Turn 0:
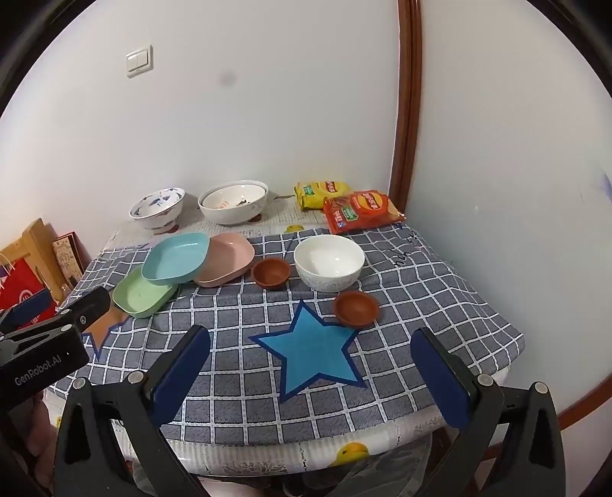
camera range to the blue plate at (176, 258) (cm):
43.9
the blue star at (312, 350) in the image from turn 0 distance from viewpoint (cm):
32.6
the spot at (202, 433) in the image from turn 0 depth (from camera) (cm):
21.6
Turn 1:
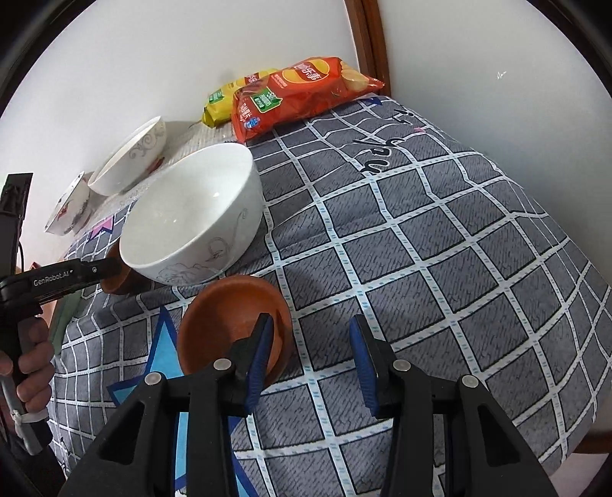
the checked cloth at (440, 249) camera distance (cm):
13.9
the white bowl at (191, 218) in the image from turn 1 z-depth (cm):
18.8
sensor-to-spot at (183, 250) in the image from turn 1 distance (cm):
11.3
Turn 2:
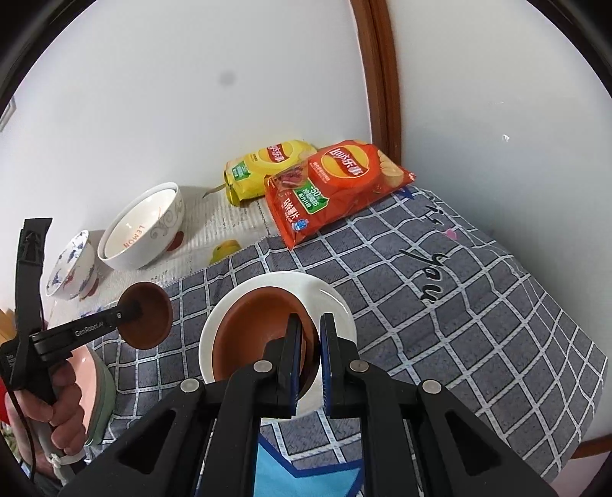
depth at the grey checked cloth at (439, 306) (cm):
19.3
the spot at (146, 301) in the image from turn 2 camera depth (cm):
21.0
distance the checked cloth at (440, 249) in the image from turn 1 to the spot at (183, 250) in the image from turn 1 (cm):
15.6
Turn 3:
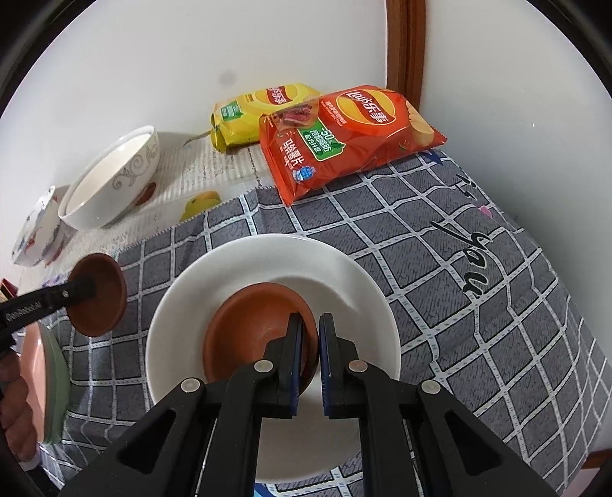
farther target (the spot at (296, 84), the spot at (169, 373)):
spot at (296, 84)
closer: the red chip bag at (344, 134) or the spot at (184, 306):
spot at (184, 306)
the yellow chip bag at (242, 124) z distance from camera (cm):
25.3
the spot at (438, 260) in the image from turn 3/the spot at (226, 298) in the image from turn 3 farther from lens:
spot at (438, 260) in the image from turn 3
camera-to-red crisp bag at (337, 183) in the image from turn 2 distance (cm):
28.4
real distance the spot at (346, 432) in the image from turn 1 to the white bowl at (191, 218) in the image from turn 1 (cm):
19.9
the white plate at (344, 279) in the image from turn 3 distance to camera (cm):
11.8
